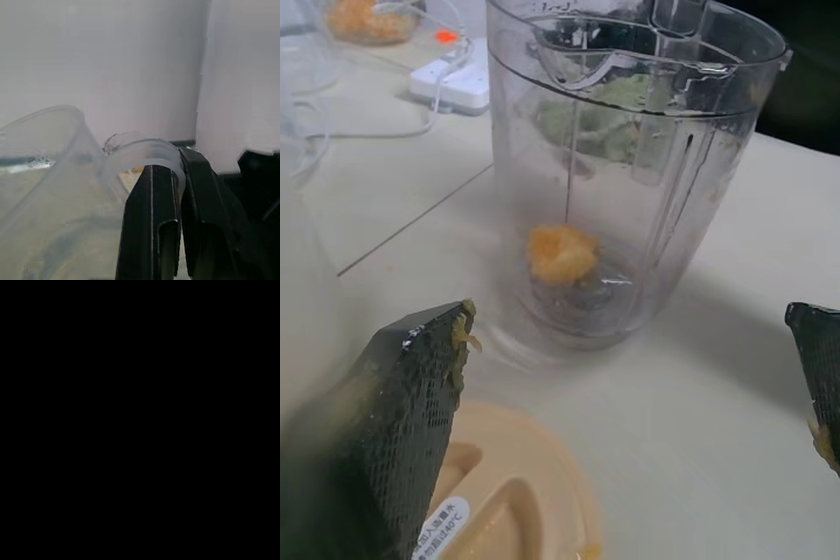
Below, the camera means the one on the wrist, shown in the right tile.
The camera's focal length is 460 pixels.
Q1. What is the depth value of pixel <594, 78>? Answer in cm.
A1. 15.9 cm

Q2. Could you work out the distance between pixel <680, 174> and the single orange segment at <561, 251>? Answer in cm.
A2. 6.8 cm

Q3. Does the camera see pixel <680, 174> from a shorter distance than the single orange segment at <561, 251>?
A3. yep

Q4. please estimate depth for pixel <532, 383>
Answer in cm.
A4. 26.8 cm

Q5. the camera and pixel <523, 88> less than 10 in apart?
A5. yep

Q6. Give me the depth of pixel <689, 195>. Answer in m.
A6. 0.209 m

